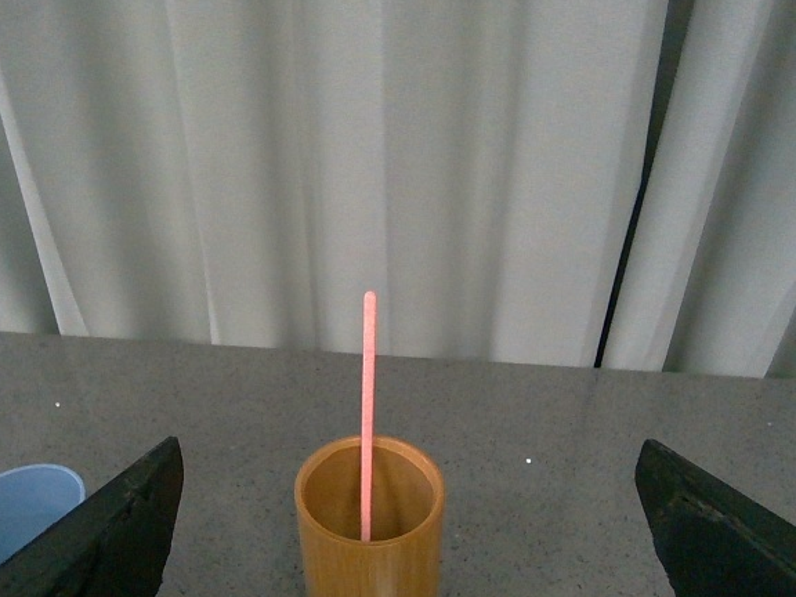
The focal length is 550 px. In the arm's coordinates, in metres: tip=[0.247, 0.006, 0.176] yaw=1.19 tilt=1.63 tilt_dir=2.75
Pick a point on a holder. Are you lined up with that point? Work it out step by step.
Holder: pixel (368, 561)
Spot straight below the gripper: below the picture
Error right in the picture ≈ -0.005 m
Error up in the picture ≈ 0.106 m
Picture right, in the arm's axes = (cos(yaw), sin(yaw)) = (cos(1.19), sin(1.19)) = (0.372, 0.928)
Picture up, in the arm's axes = (-sin(yaw), cos(yaw)) = (-0.928, 0.372)
Move = error right × picture right + error up × picture up = -0.005 × (0.372, 0.928) + 0.106 × (-0.928, 0.372) = (-0.100, 0.035) m
Target = tip + move = (0.247, 0.006) + (-0.100, 0.035) = (0.147, 0.041) m
Distance to move = √((-0.100)² + 0.035²) = 0.106 m
Lined up (within 0.02 m)? 0.106 ≥ 0.02, so no
